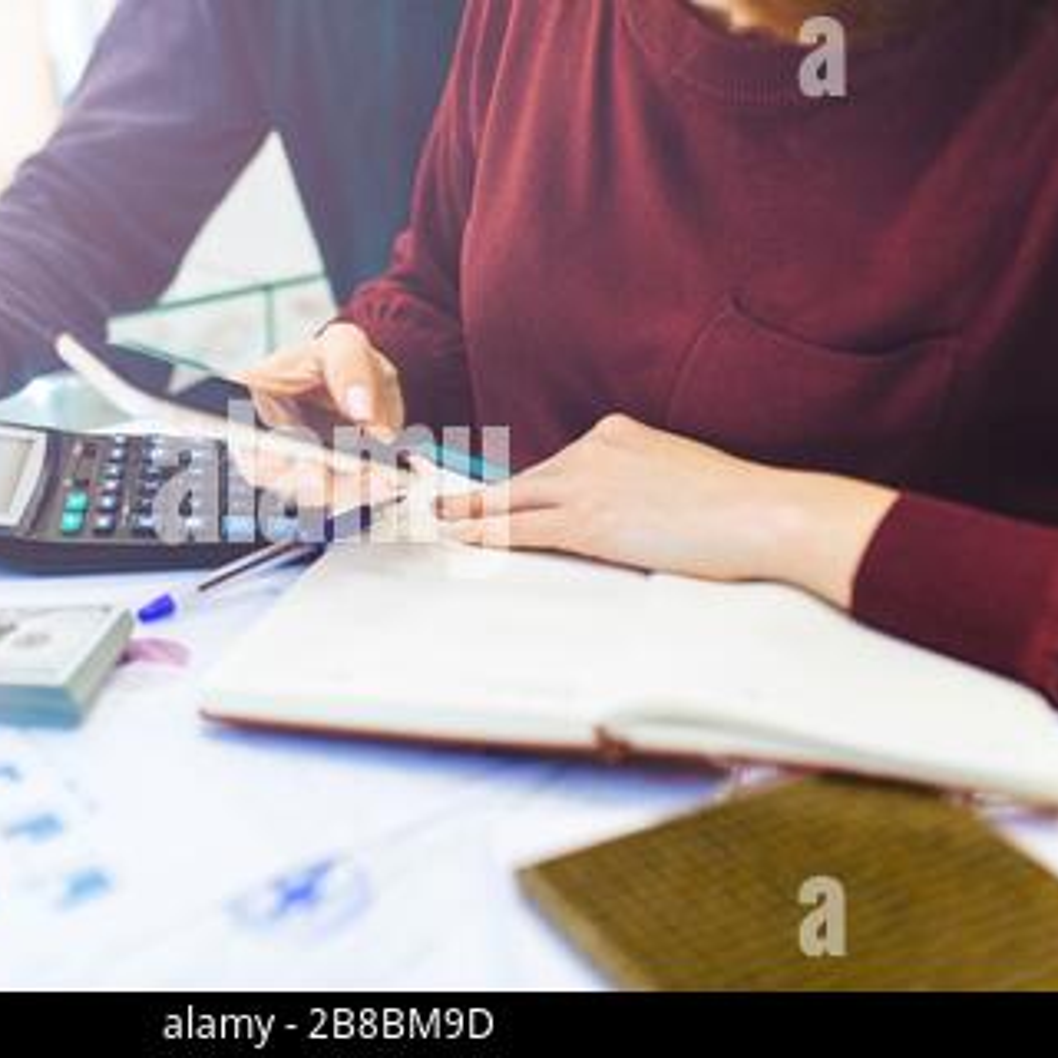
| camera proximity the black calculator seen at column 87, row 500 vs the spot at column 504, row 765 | the spot at column 504, row 765 |
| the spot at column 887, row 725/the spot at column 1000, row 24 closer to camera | the spot at column 887, row 725 |
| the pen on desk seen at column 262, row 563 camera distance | 81.2 cm |
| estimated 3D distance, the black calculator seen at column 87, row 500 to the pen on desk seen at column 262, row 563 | 8.3 cm |
